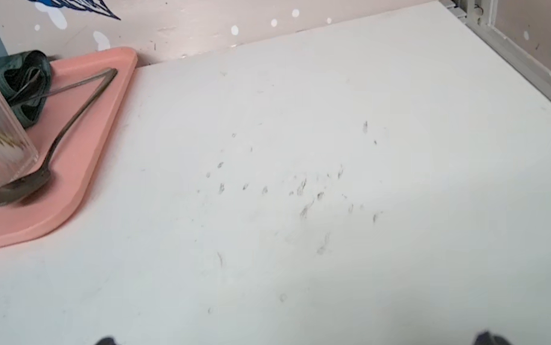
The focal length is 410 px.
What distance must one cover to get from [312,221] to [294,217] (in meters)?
0.012

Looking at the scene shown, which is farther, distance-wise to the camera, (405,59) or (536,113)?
(405,59)

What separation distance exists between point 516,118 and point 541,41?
0.171 m

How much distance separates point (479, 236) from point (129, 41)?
1.476 feet

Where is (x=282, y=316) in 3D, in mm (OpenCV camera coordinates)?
(4, 69, 222)

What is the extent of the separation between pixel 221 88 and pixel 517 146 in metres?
0.263

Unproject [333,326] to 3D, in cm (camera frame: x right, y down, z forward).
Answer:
(3.0, 7.1, 21.3)

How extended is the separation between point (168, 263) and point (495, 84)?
0.918 feet

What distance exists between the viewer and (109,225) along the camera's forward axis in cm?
29.6

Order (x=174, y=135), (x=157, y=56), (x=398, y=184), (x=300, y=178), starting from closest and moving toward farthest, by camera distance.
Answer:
(x=398, y=184) → (x=300, y=178) → (x=174, y=135) → (x=157, y=56)

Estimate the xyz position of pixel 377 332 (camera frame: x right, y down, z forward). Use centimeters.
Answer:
(5.1, 7.2, 20.5)

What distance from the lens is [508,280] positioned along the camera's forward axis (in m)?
0.208

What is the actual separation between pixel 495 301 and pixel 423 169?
0.305 feet

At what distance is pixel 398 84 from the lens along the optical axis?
34.7 cm

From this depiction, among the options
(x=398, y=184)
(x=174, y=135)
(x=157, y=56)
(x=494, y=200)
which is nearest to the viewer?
(x=494, y=200)

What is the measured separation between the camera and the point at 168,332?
23.0 cm

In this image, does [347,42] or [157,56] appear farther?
[157,56]

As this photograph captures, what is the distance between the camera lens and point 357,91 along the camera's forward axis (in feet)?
1.154

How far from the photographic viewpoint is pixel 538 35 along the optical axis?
39.8cm

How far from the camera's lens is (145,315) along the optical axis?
240mm

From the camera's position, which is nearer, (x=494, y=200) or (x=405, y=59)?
(x=494, y=200)

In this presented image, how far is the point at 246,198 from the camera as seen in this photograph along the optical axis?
28.7 centimetres

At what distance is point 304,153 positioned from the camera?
0.308 metres
